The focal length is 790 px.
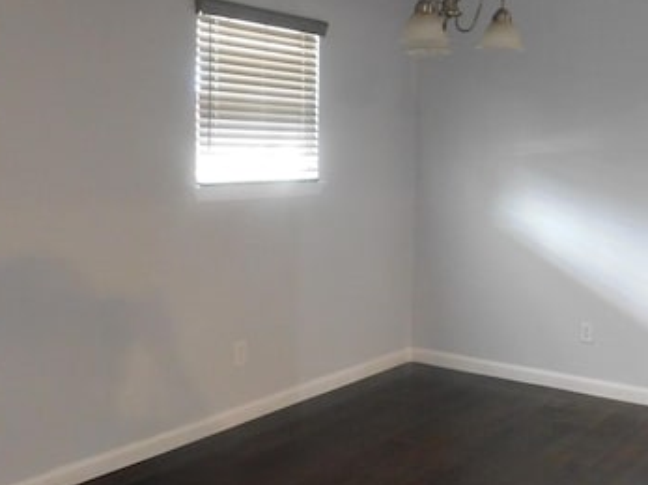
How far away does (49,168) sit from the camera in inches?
126

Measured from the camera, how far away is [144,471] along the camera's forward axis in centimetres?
353

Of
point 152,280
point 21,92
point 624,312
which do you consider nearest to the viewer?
point 21,92

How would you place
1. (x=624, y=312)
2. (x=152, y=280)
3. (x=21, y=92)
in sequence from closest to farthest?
(x=21, y=92), (x=152, y=280), (x=624, y=312)

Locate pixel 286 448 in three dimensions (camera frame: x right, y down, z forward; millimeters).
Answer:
(-165, 953, 3753)

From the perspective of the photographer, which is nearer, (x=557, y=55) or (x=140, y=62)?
(x=140, y=62)

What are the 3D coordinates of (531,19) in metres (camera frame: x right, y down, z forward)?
(1.22, -1.32, 4.51)

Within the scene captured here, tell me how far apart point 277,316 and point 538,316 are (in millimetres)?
1578

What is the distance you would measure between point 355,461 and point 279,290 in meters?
1.06

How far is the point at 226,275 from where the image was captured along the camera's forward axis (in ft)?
13.0

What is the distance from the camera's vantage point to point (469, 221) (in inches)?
193

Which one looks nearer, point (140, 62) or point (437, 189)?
point (140, 62)

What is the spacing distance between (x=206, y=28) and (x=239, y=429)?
1.95 metres

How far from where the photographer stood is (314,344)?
178 inches

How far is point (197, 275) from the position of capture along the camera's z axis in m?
3.83

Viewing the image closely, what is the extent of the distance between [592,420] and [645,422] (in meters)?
0.27

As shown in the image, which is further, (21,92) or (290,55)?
(290,55)

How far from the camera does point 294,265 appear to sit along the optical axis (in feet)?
14.2

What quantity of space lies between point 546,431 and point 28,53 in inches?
114

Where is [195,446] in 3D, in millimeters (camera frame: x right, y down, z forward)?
(-590, 945, 3800)

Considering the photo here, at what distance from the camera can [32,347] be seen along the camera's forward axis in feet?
10.5

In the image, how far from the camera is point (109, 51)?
11.0ft

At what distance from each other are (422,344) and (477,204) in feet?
3.33
